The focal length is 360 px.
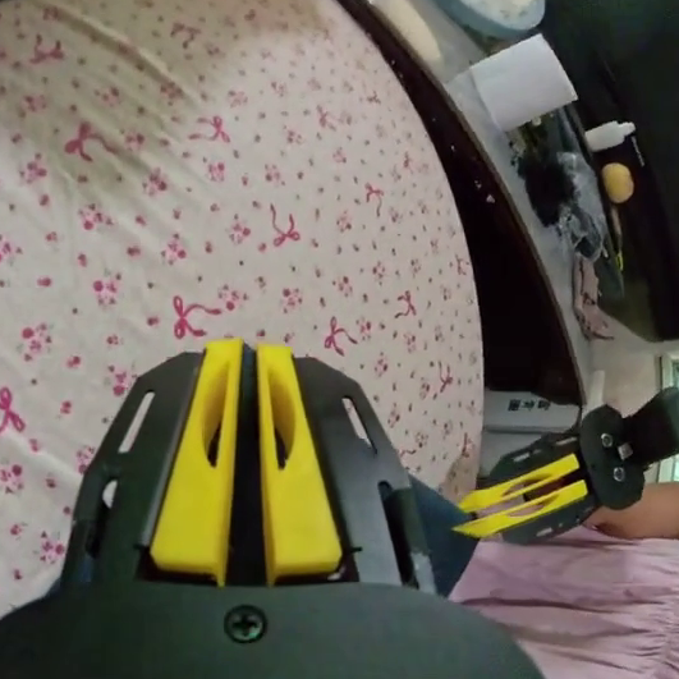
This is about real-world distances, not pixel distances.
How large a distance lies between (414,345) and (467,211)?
13.54 inches

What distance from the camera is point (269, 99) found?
0.892 ft

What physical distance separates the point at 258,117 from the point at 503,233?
45.9cm

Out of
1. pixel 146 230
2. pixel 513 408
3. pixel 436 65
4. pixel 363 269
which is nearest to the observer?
pixel 146 230

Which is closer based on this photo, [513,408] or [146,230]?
[146,230]

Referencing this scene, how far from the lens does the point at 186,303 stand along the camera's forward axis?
20.8 centimetres

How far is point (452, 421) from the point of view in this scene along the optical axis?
0.388 metres

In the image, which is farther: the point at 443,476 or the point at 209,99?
the point at 443,476

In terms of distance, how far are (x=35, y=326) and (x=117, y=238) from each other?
72 mm

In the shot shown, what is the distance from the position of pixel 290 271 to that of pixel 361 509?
0.705ft

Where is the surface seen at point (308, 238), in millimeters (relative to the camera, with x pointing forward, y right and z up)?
(280, -22, 80)

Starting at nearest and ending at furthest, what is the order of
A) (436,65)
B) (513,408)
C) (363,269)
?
(363,269) → (436,65) → (513,408)

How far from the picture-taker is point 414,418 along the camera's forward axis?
0.344m

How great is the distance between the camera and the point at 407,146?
39.7 centimetres

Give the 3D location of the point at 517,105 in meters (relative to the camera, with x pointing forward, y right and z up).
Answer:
(0.508, 0.320, 0.381)

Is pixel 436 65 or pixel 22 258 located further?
pixel 436 65

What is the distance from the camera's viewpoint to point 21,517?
0.416 ft

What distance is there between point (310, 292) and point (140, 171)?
0.150m

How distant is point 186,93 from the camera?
0.220 metres

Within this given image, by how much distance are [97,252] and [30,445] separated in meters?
0.118

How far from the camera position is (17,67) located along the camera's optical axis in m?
0.134

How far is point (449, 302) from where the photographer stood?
405 mm

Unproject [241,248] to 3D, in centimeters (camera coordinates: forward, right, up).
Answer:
(23.8, -6.6, 6.4)
